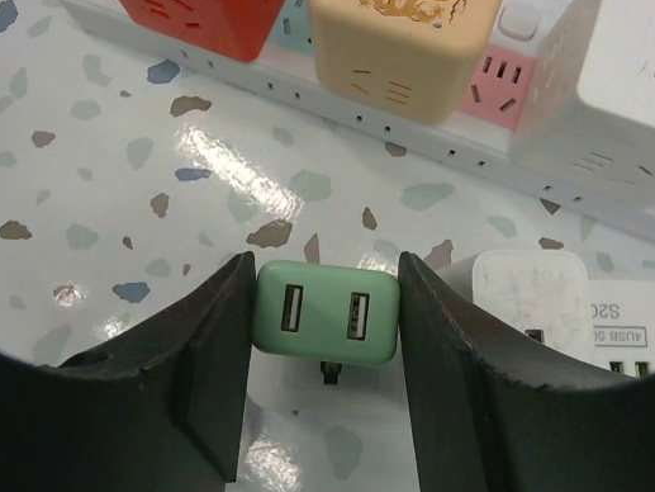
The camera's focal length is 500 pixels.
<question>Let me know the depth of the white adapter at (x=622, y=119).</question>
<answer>138 millimeters.</answer>
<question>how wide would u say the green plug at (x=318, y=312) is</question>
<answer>24 millimeters.</answer>
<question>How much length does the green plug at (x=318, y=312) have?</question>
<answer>37 millimeters.</answer>
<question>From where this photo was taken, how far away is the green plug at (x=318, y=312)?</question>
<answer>131 millimeters.</answer>
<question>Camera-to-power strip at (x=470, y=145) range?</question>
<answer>199 millimeters.</answer>
